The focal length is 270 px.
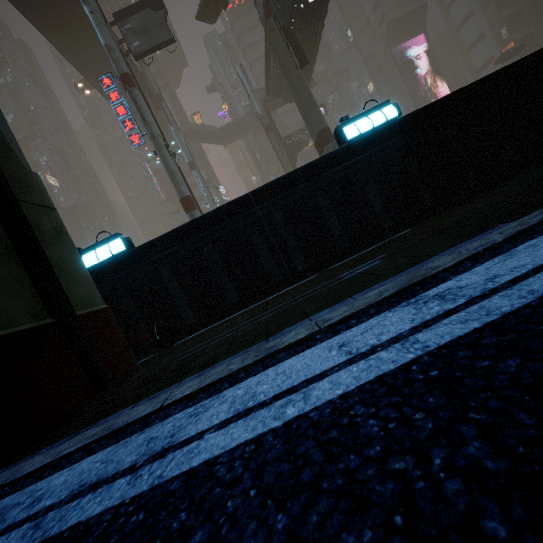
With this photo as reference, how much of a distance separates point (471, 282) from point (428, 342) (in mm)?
623

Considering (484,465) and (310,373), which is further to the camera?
(310,373)

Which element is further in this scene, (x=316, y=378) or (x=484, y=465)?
(x=316, y=378)

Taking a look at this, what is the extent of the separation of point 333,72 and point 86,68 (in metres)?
48.4

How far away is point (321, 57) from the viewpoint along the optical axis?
56.1m

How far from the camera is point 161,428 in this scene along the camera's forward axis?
5.23 ft

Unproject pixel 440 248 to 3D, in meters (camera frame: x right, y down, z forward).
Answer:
(1.61, -0.22, 2.58)

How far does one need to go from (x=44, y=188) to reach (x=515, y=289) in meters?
5.89

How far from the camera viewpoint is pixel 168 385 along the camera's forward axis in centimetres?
244

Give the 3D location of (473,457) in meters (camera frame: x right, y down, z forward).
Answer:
(0.45, 0.41, 0.60)

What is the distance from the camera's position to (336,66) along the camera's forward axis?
5847 cm

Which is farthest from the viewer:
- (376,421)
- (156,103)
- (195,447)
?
(156,103)

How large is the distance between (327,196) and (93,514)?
5029 millimetres

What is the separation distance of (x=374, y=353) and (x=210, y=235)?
14.2 ft

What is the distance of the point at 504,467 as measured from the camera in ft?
1.83

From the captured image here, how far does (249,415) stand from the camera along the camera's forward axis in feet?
4.11

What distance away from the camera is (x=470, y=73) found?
71688mm

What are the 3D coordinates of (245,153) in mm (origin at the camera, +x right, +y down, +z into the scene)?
(-7226, -33050, 75812)

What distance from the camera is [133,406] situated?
2309mm

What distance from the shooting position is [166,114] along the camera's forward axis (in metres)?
33.0

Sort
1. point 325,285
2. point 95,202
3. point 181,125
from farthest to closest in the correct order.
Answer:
point 95,202 → point 181,125 → point 325,285

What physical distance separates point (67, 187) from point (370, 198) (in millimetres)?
70467

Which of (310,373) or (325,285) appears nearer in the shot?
(310,373)
